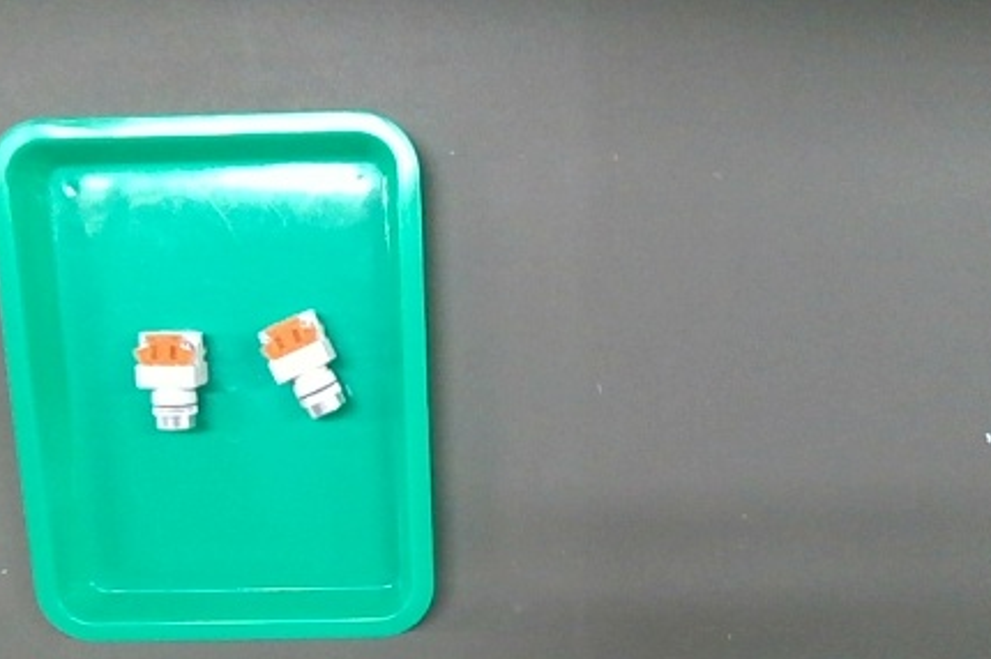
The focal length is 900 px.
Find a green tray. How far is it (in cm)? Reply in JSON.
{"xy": [270, 521], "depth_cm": 60.5}
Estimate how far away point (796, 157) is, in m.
0.559
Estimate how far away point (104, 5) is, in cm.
54.4
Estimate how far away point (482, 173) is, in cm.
56.2
